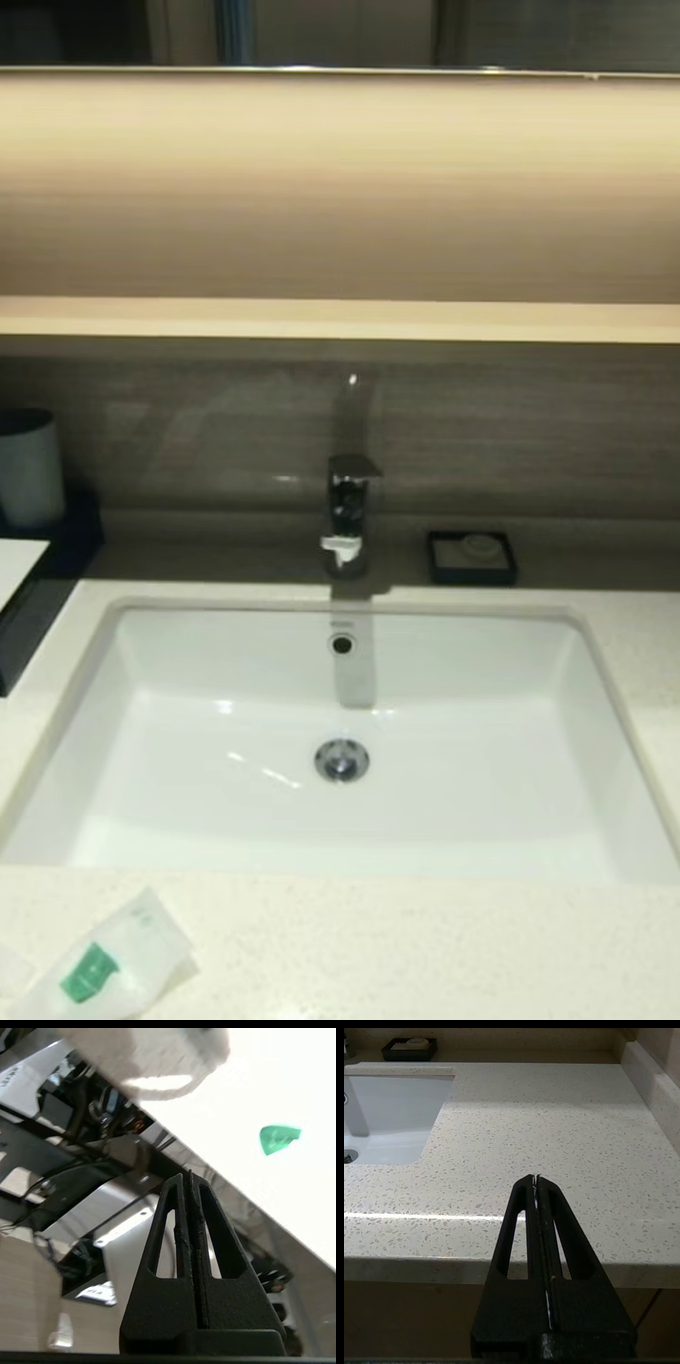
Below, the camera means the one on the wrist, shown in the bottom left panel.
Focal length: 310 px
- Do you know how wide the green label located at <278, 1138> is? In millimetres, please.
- 28 millimetres
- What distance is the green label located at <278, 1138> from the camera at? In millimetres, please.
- 230 millimetres
